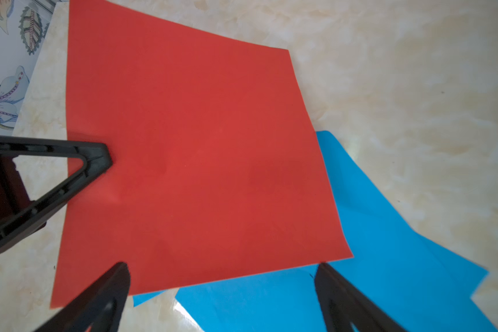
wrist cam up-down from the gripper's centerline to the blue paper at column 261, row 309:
Down by 10.3cm.
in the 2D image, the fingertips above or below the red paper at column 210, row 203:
Below.
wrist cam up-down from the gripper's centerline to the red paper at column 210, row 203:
Up by 0.3cm.
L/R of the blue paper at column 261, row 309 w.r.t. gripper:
Right.
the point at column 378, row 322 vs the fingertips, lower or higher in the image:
Lower.
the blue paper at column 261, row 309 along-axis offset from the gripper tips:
4.4cm.
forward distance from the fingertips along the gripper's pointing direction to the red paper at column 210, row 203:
5.3cm.
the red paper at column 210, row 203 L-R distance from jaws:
Left by 1.0cm.
